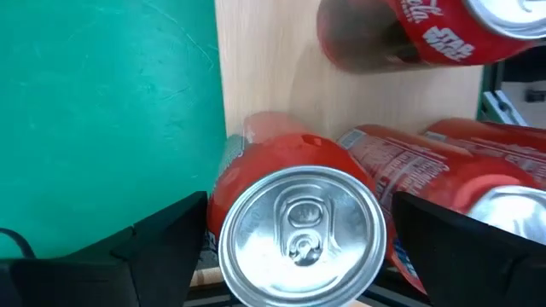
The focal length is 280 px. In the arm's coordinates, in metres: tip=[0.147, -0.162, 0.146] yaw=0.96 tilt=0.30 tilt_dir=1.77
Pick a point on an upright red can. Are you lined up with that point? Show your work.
Upright red can: pixel (298, 226)
Where the gripper would land: (301, 204)
Gap right in the picture ≈ -0.008 m
Gap up in the picture ≈ 0.001 m
Picture right, in the arm's axes = (cos(yaw), sin(yaw)) = (cos(0.96), sin(0.96)) = (0.574, 0.819)
Picture up, in the arm's axes = (-sin(yaw), cos(yaw)) = (-0.819, 0.574)
Move = gap right × picture right + gap up × picture up = -0.008 × (0.574, 0.819) + 0.001 × (-0.819, 0.574) = (-0.005, -0.006) m
Goal = tip + move = (0.147, -0.162) + (-0.005, -0.006) = (0.142, -0.168) m
Length of the move = √((-0.005)² + (-0.006)²) = 0.008 m
Lined up (within 0.02 m)? 0.008 < 0.02, so yes
